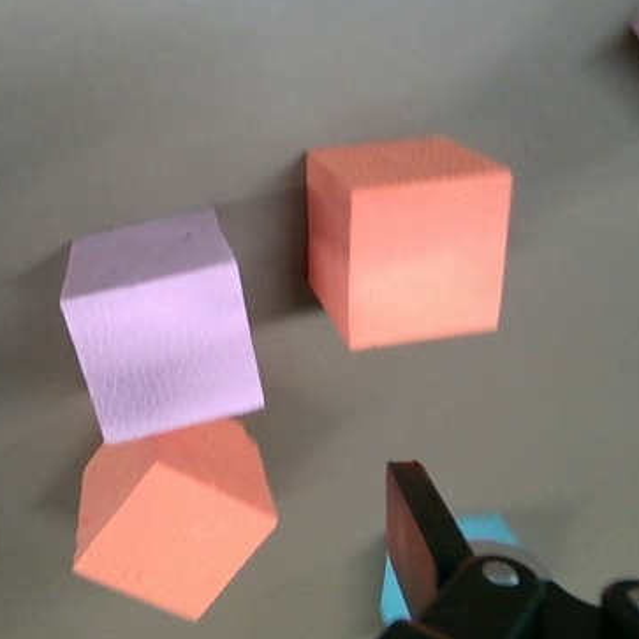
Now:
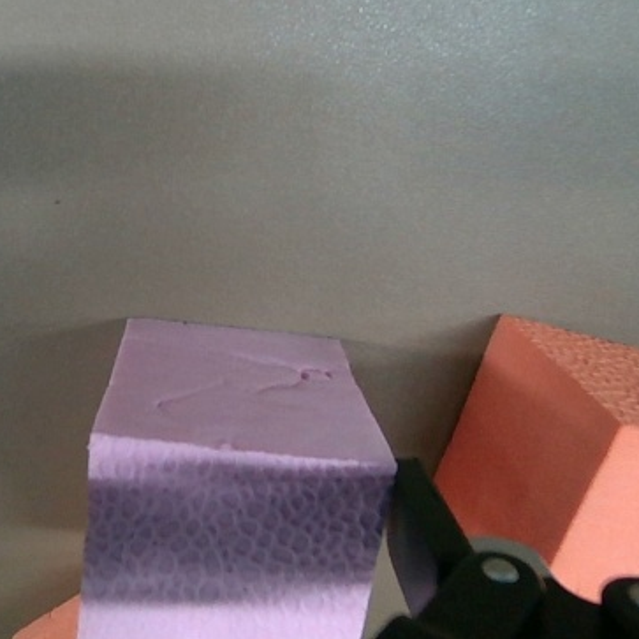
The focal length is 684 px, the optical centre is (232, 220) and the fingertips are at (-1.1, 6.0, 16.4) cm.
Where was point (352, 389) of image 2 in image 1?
[216, 232]
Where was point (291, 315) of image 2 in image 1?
[172, 201]
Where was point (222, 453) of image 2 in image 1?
[136, 287]
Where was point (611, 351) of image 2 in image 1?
[378, 147]
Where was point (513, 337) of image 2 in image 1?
[312, 162]
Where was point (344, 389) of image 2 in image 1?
[211, 234]
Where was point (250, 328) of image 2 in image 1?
[152, 219]
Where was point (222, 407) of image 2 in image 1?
[135, 265]
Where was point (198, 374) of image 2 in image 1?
[120, 254]
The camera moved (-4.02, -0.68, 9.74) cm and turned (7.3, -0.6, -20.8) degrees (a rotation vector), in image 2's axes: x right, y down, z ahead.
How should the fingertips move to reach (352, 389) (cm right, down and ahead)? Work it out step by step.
Same point in image 1: (216, 232)
Lens distortion: small
With the camera's turn undone = (216, 232) rotated by (-7.3, 0.6, 20.8) degrees = (204, 313)
Parallax in x = 204 - 352 = -148 px
Pixels from centre = 204 - 232 = -28 px
Depth = (focal length · move right - pixels from centre · move ahead) / parallax = (684 · (-4.02) - (-28) · 9.74) / (-148) = (-2749.68 - (-272.72)) / (-148) = -2476.96 / (-148) = 16.7 cm
Right of the camera = (x - centre x) · depth / focal length = (352 - 232) · 16.7 / 684 = 2.9 cm
Down from the camera = (y - centre y) · depth / focal length = (389 - 220) · 16.7 / 684 = 4.1 cm
From the fingertips = (right, down, depth) - fingertips = (2.9, 4.1, 16.7) - (-1.1, 6.0, 16.4) = (4.0, -1.9, 0.3) cm
Between the fingers? maybe
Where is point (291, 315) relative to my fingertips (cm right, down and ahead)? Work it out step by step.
Same point in image 1: (172, 201)
Lens distortion: small
With the camera's turn undone = (172, 201) rotated by (-7.3, 0.6, 20.8) degrees = (174, 268)
Parallax in x = 174 - 291 = -117 px
Pixels from centre = 174 - 232 = -58 px
Depth = (focal length · move right - pixels from centre · move ahead) / parallax = (684 · (-4.02) - (-58) · 9.74) / (-117) = (-2749.68 - (-564.92)) / (-117) = -2184.76 / (-117) = 18.7 cm
Right of the camera = (x - centre x) · depth / focal length = (291 - 232) · 18.7 / 684 = 1.6 cm
Down from the camera = (y - centre y) · depth / focal length = (315 - 220) · 18.7 / 684 = 2.6 cm
From the fingertips = (right, down, depth) - fingertips = (1.6, 2.6, 18.7) - (-1.1, 6.0, 16.4) = (2.7, -3.4, 2.3) cm
Between the fingers? no
